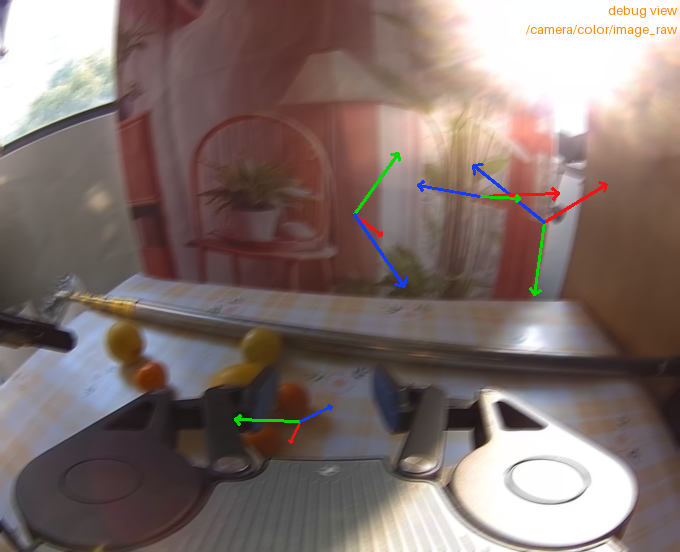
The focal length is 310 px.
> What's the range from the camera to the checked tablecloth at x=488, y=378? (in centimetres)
31.4
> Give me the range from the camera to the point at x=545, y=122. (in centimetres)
46.3
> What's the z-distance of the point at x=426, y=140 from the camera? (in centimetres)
58.3
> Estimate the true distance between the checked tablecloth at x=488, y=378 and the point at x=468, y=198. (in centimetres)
43.7
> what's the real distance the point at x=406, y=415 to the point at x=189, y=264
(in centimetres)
98.5
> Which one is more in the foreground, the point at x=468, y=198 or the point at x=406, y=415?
point at x=406, y=415
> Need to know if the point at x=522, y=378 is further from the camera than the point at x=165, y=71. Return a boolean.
False
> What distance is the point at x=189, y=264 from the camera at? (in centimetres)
95.3
